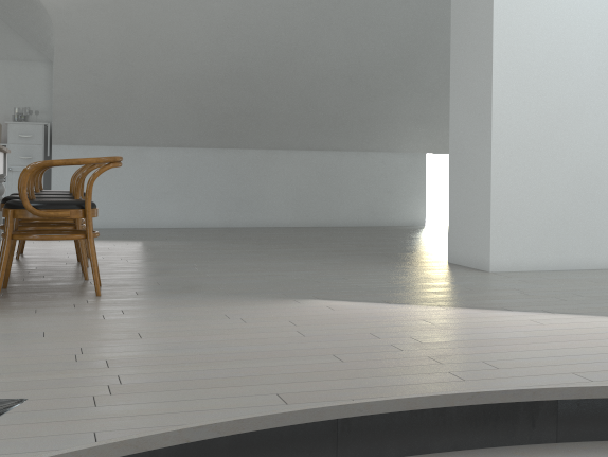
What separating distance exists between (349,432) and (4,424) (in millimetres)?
920

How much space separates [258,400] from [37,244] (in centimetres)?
599

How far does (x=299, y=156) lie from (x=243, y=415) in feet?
28.3

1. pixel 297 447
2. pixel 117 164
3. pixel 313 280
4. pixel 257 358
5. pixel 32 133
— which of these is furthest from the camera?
pixel 32 133

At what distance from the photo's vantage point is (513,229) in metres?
6.29

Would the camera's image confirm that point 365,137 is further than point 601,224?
Yes

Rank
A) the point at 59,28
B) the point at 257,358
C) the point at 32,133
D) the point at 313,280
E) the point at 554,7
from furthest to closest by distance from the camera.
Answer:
1. the point at 32,133
2. the point at 59,28
3. the point at 554,7
4. the point at 313,280
5. the point at 257,358

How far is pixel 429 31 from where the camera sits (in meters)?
9.67

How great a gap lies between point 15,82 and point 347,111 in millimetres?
3803

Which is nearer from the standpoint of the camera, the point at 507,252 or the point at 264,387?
the point at 264,387

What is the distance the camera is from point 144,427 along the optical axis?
249 cm

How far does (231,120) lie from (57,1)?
2.46 meters

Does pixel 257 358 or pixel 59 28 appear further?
pixel 59 28

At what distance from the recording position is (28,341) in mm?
3716

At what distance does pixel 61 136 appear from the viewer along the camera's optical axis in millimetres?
10314

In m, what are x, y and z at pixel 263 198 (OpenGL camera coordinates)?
(-0.47, 0.35, -11.05)

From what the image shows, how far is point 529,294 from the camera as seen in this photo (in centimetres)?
513

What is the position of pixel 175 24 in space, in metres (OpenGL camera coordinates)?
(-1.24, 1.97, -9.12)

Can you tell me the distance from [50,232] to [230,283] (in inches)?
41.0

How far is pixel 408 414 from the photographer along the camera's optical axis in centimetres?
280

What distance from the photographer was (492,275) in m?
6.08

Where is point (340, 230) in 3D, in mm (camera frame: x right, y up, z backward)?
(413, -22, -10554)

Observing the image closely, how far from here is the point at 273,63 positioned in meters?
9.77
